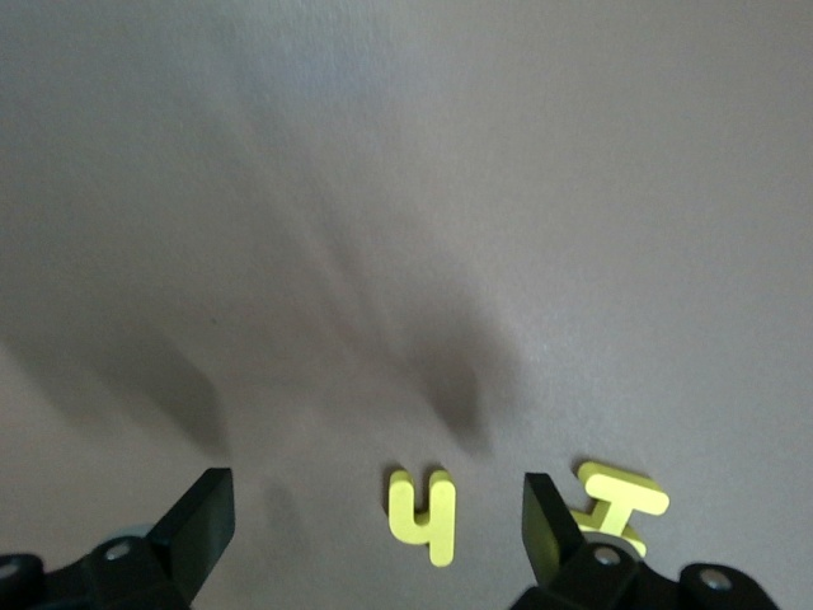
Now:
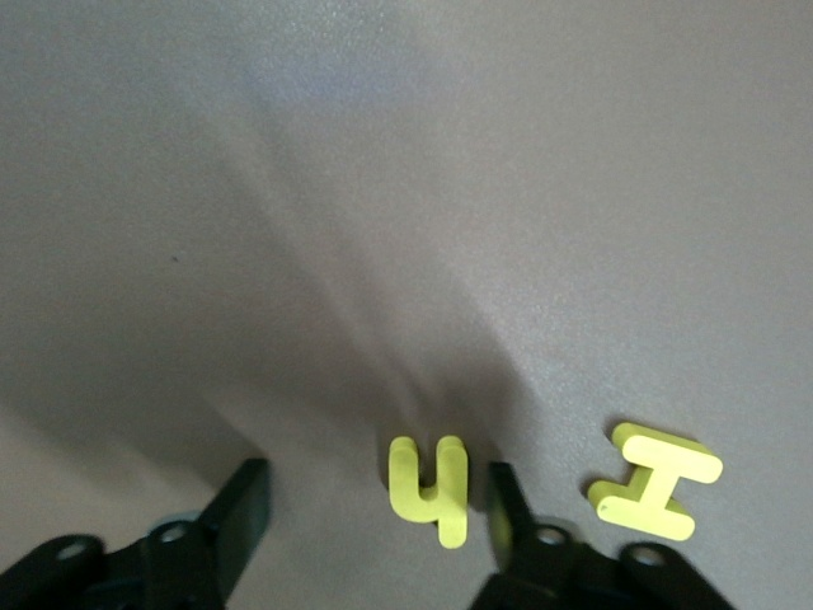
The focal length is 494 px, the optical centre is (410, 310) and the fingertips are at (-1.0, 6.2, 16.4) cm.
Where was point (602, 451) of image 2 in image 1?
[569, 486]
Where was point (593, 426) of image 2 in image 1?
[562, 464]
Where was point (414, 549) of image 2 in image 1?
[409, 567]
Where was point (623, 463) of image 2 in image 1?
[586, 496]
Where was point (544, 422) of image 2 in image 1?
[520, 458]
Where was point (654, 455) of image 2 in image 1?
[613, 490]
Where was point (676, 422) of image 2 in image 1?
[632, 462]
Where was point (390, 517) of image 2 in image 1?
[388, 539]
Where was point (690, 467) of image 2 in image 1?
[642, 501]
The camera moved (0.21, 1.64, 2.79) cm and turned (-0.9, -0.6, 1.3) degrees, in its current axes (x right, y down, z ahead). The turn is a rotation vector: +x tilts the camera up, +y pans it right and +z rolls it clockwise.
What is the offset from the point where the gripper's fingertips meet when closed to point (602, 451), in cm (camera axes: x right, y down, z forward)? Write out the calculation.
Match in image 1: (569, 486)
Lens distortion: small
Without the rotation = (569, 486) rotated by (0.9, 0.6, -1.3) degrees = (578, 474)
Parallax in x = 578 - 602 = -24 px
Pixels from centre = 578 - 410 = 168 px
Depth = (focal length * move right - pixels from centre * move ahead) / parallax = (494 * 0.21 - 168 * 2.79) / (-24) = (103.74 - 468.72) / (-24) = -364.98 / (-24) = 15.2 cm
Right of the camera = (x - centre x) * depth / focal length = (602 - 410) * 15.2 / 494 = 5.9 cm
Down from the camera = (y - centre y) * depth / focal length = (451 - 310) * 15.2 / 494 = 4.3 cm
Offset = (right, down, depth) - fingertips = (5.9, 4.3, 15.2) - (-1.0, 6.2, 16.4) = (6.9, -1.9, -1.2) cm
Between the fingers? no
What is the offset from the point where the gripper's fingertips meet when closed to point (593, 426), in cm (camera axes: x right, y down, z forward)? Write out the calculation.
Match in image 1: (562, 464)
Lens distortion: small
Without the rotation = (562, 464) rotated by (0.9, 0.6, -1.3) degrees = (570, 452)
Parallax in y = 452 - 426 = 26 px
Pixels from centre = 452 - 310 = 142 px
Depth = (focal length * move down - pixels from centre * move ahead) / parallax = (494 * 1.64 - 142 * 2.79) / 26 = (810.16 - 396.18) / 26 = 413.98 / 26 = 15.9 cm
Right of the camera = (x - centre x) * depth / focal length = (593 - 410) * 15.9 / 494 = 5.9 cm
Down from the camera = (y - centre y) * depth / focal length = (426 - 310) * 15.9 / 494 = 3.7 cm
Offset = (right, down, depth) - fingertips = (5.9, 3.7, 15.9) - (-1.0, 6.2, 16.4) = (6.9, -2.5, -0.5) cm
Between the fingers? no
